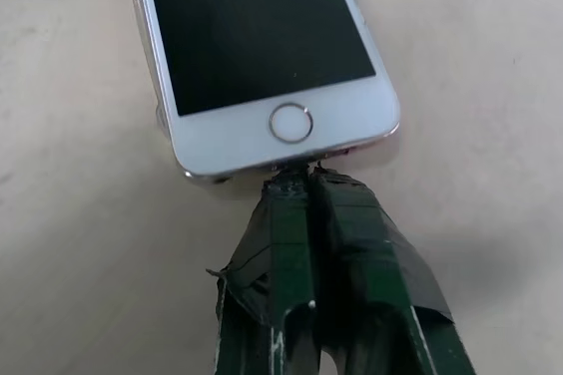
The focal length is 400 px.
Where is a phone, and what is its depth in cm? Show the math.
Pixel: (268, 72)
Opposite edges: (146, 52), (355, 3)
Size in pixels = sqrt((355 - 146)^2 + (52 - 3)^2) = 215 px
Physical size: about 5.8 cm
Depth = focal length * physical size / size in pixels = 400 * 5.8 / 215 = 10.8 cm
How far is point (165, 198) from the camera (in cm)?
10.0
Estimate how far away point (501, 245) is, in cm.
10.1
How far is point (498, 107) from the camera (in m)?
0.12
